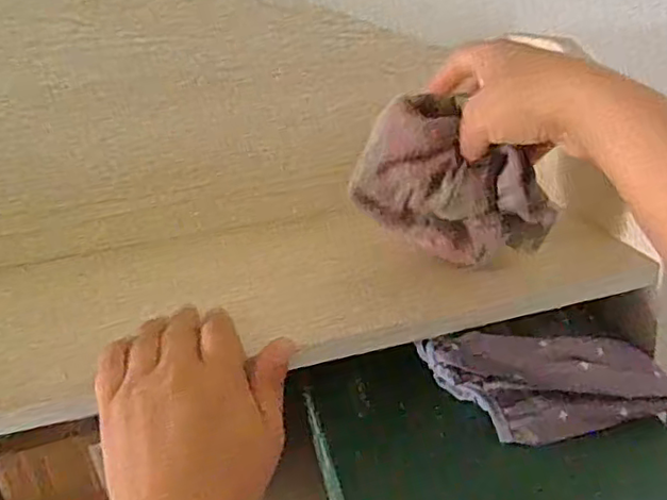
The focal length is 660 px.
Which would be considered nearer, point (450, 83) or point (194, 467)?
point (194, 467)

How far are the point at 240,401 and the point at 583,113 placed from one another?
9.05 inches

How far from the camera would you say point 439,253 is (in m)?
0.438

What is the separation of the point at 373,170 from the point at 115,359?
7.32 inches

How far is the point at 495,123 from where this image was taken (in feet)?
1.191

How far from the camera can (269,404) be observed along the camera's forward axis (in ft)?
1.174

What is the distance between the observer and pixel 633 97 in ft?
1.044

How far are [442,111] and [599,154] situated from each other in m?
0.116

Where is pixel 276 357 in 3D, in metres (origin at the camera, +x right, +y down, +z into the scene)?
(-0.031, 0.059, 0.365)

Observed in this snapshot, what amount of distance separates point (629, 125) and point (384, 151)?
14.9 centimetres

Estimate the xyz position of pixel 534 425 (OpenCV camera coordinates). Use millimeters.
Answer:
(126, 110, 410)

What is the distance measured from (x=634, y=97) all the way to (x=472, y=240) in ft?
0.465

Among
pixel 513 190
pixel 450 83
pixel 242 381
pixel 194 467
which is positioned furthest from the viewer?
pixel 450 83

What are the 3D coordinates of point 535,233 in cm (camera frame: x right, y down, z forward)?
(13.2, -1.1, 42.5)

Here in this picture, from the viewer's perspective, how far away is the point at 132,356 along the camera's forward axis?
36.1 cm

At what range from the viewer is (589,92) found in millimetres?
330

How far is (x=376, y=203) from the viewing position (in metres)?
0.427

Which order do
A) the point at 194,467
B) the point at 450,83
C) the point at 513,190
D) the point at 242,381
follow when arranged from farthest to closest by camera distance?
the point at 450,83, the point at 513,190, the point at 242,381, the point at 194,467

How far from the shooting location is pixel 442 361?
437 mm

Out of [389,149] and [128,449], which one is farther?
[389,149]

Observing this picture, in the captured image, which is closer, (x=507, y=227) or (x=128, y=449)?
(x=128, y=449)

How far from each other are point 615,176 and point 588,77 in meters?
0.053

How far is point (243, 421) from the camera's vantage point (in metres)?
0.345
